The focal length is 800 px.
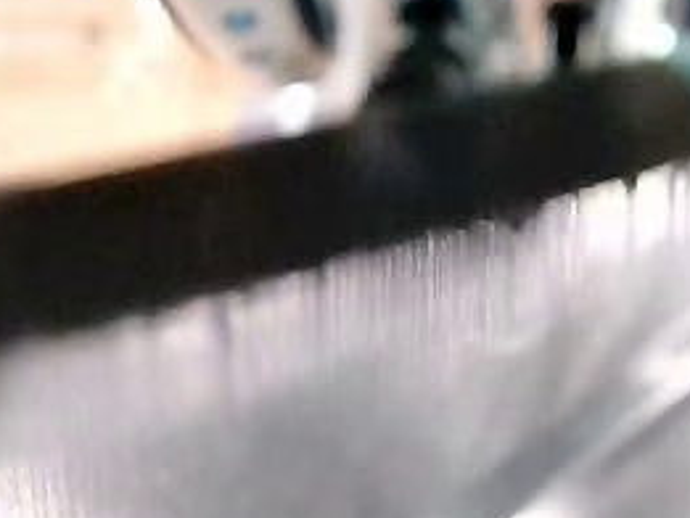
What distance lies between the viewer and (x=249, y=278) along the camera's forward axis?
6.3cm

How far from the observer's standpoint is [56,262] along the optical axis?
5.7cm

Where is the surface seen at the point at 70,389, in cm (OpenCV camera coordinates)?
(-1.8, 0.9, 5.8)

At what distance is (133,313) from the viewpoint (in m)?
0.058

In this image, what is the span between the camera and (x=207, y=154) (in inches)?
2.61

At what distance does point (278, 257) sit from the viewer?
6.5 cm

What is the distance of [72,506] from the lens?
0.062 metres

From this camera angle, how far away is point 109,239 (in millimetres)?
58

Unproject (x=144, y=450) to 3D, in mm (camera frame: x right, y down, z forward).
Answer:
(-15, 15, 67)

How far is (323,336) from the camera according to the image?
0.078m

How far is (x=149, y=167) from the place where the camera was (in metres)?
0.065
